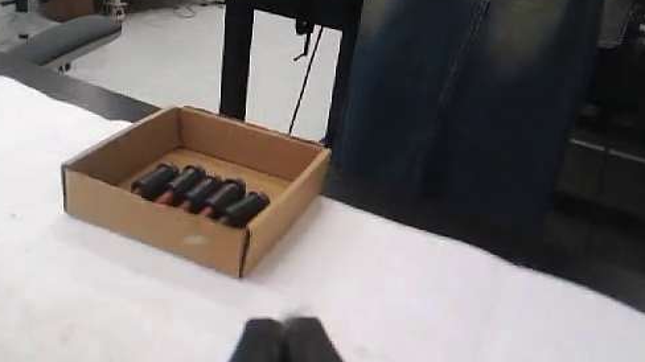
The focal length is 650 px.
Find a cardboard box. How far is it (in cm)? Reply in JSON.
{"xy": [167, 221], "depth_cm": 44.9}
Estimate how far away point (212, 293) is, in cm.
42.2
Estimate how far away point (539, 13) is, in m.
0.928
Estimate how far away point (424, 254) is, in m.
0.496
